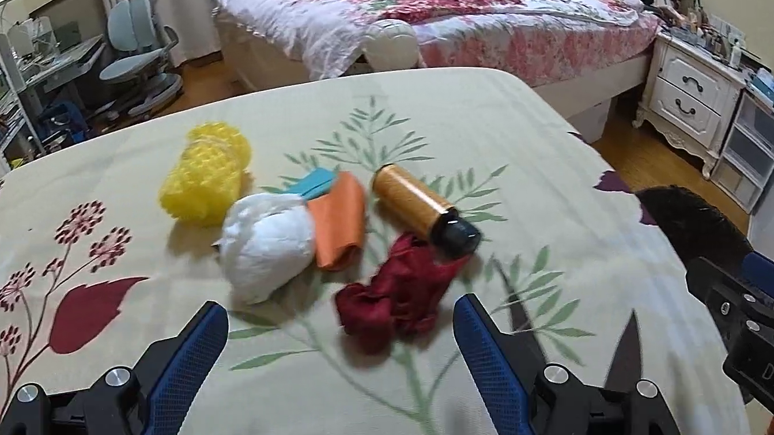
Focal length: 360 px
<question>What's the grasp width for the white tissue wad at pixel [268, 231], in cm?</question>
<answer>It measures about 5.0 cm.</answer>
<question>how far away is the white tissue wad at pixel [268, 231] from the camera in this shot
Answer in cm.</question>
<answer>The white tissue wad at pixel [268, 231] sits about 16.2 cm away.</answer>
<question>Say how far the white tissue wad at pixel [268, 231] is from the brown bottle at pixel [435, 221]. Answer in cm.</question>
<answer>8.3 cm or so.</answer>
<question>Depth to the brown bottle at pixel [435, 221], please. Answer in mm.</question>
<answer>Roughly 177 mm.</answer>
